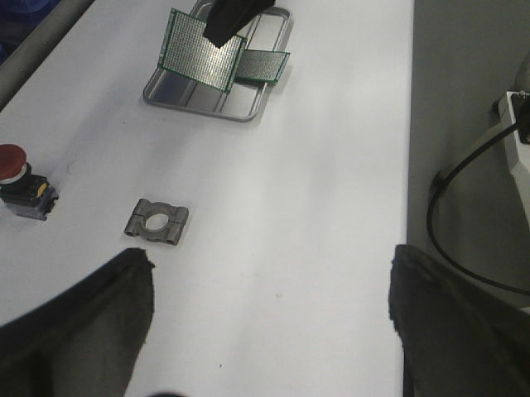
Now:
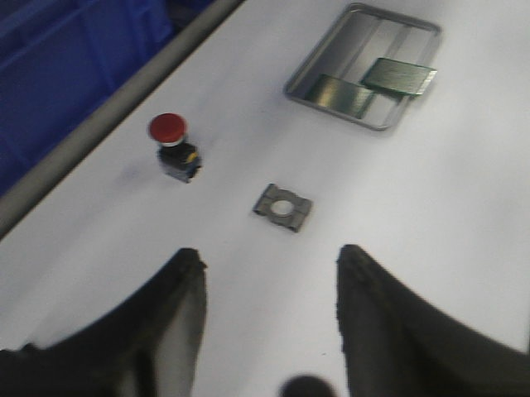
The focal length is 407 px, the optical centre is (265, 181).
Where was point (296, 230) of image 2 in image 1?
[174, 243]
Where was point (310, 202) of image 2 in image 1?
[186, 209]
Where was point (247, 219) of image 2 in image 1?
[119, 243]
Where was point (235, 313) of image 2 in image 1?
hidden
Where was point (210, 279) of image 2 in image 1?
hidden
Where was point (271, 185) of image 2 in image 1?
[140, 201]
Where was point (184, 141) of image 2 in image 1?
[28, 173]
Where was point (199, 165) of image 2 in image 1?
[56, 197]
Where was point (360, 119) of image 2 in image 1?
[226, 113]
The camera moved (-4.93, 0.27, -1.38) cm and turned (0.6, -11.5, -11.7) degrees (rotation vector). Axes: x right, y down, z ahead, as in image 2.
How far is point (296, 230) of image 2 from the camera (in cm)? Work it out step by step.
In image 1: (174, 243)
Lens distortion: small
With the camera's turn undone = (174, 243) rotated by (-0.6, 11.5, 11.7) degrees = (246, 235)
Disparity in x = 246 - 296 = -50 px
Pixels from centre = 246 - 265 = -19 px
Depth = (focal length × move right - pixels from centre × move ahead) / disparity = (407 × (-4.93) - (-19) × (-1.38)) / (-50) = (-2006.51 - 26.22) / (-50) = -2032.73 / (-50) = 40.7 cm
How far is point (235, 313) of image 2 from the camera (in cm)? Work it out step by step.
In image 1: hidden, so can't triangulate
Depth ≈ 37.3 cm
